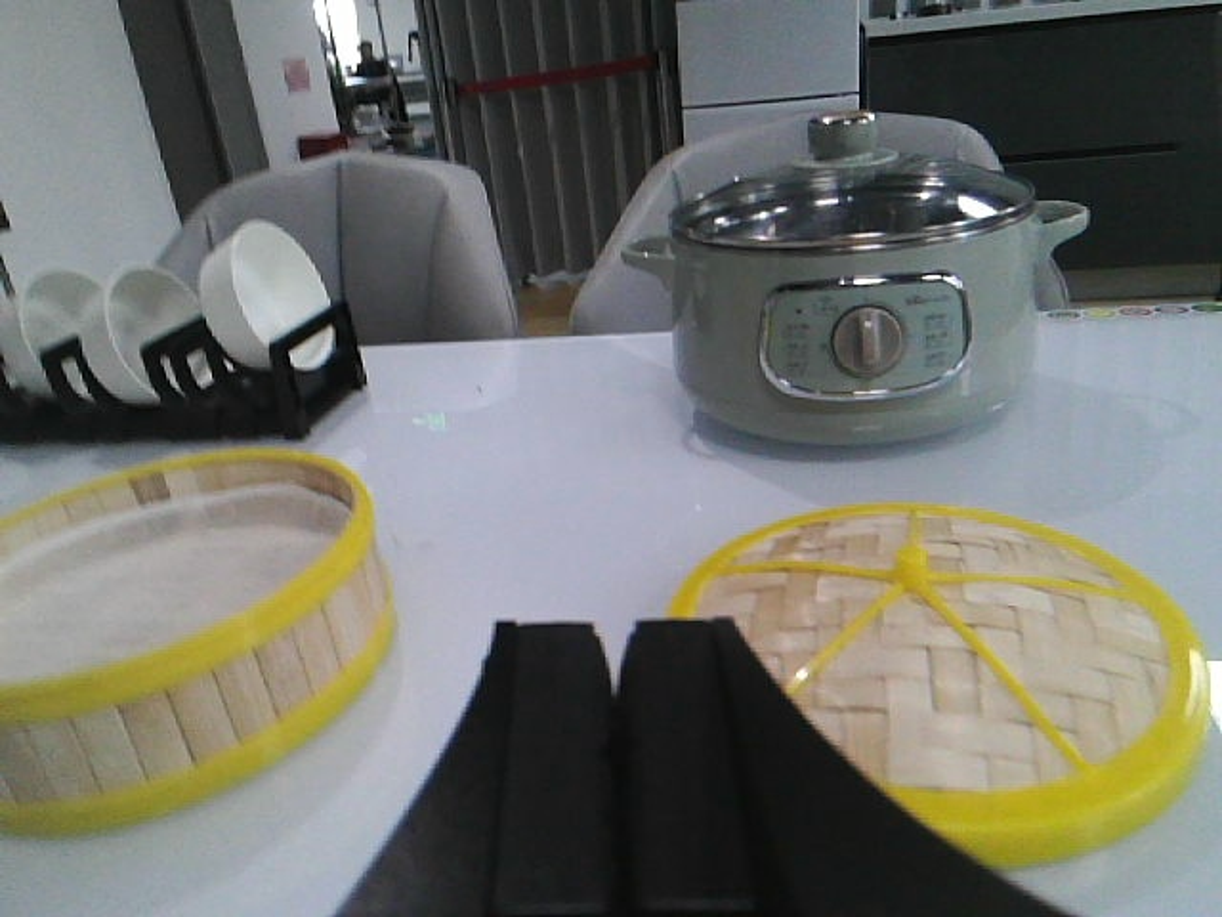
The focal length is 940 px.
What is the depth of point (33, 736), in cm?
36.4
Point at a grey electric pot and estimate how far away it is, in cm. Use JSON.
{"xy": [850, 285], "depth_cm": 54.3}
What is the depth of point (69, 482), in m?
0.722
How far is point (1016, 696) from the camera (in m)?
0.347
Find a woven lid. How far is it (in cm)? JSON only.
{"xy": [1003, 673], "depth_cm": 35.5}
